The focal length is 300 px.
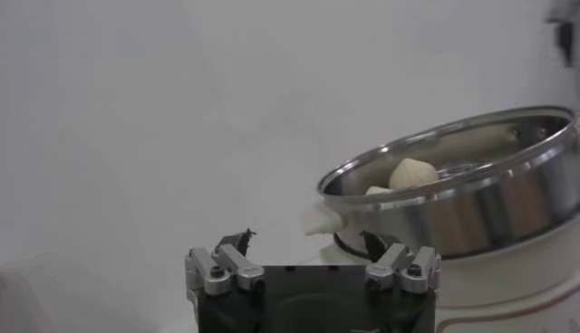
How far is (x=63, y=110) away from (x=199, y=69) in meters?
0.272

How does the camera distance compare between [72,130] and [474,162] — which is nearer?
[474,162]

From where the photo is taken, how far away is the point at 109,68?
0.583 meters

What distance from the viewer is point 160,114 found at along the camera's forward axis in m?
0.612

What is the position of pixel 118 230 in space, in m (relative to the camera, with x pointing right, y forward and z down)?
(-0.362, 0.617, 0.130)

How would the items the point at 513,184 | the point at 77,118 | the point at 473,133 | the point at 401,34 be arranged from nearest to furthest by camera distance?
the point at 513,184 → the point at 473,133 → the point at 77,118 → the point at 401,34

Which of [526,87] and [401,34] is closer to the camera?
[401,34]

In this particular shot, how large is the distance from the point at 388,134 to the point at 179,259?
56.6 cm

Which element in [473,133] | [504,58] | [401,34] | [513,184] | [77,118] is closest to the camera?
[513,184]

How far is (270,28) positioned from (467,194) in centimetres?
53.8

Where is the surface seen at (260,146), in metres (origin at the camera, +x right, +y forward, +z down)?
(-0.069, 0.665, -0.048)

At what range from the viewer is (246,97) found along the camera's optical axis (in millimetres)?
647

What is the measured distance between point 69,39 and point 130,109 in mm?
166

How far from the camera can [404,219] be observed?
28.8 centimetres

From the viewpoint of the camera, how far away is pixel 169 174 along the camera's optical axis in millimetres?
628

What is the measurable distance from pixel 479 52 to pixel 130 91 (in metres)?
0.845

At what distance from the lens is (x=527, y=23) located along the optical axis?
78.8cm

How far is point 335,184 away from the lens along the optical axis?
45.1cm

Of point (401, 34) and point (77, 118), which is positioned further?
point (401, 34)

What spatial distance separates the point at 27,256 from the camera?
0.584m

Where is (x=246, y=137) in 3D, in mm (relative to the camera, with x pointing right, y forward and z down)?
(-100, 656, -65)

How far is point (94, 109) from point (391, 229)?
0.594 m

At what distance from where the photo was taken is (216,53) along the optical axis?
0.624 metres
